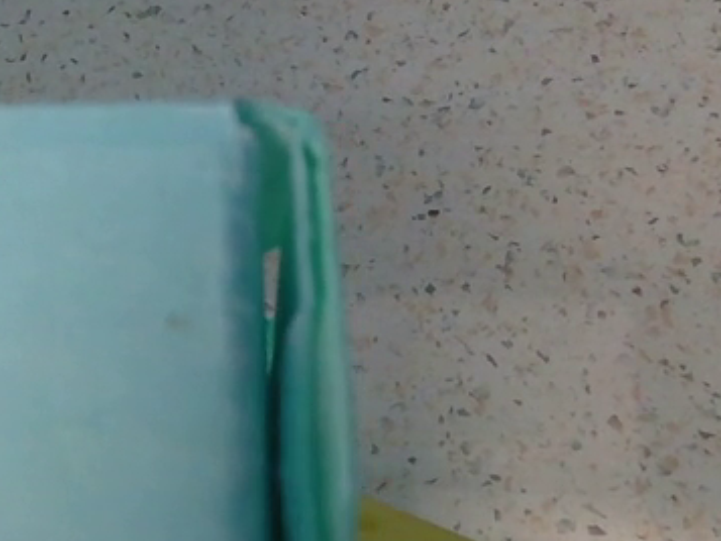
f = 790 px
The distance between the lens and point column 370, row 164 is 8.3 in.
As the crow flies, point column 396, row 21 to point column 507, row 176 is 2.2 in.
The distance between the camera and point column 316, row 5 comes out to 8.9 in.
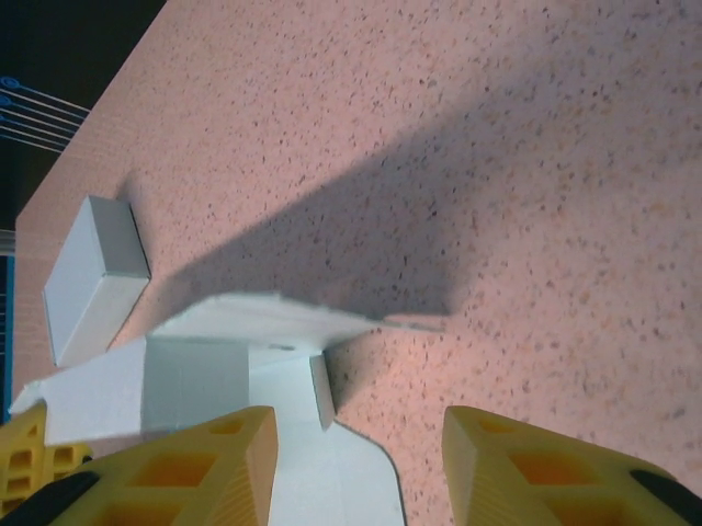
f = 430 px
The distance between the lens and point column 409, row 103 is 9.1 in.
As the crow flies, point column 410, row 208 to point column 669, row 225 is 4.4 in.
The distance between the camera and point column 669, row 225 comes out to 6.0 in.
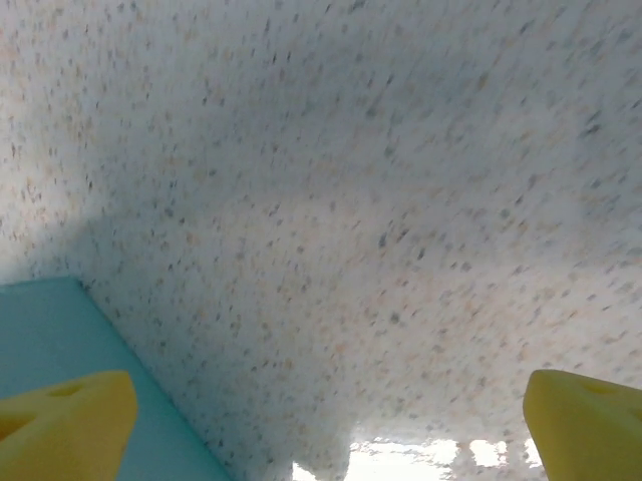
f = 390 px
The distance between the lens and point column 473, row 381 is 6.1 in.
As the crow flies, point column 581, row 339 to point column 614, row 463 is 3.7 in.
The distance between the camera and point column 398, row 113 comes out to 6.2 in.
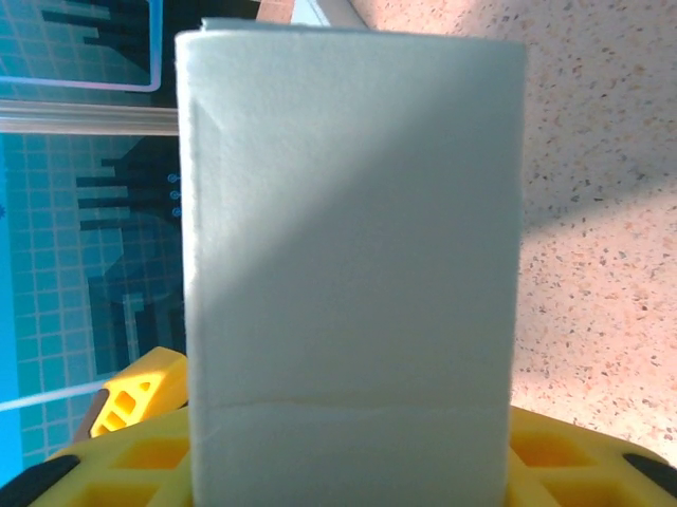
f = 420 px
The distance between the lens and point column 561, row 114 is 8.4 in.
As the crow flies, point column 528, row 200 to point column 437, row 20 is 5.8 in.
The distance between the camera and point column 15, row 317 comes out to 26.8 in.
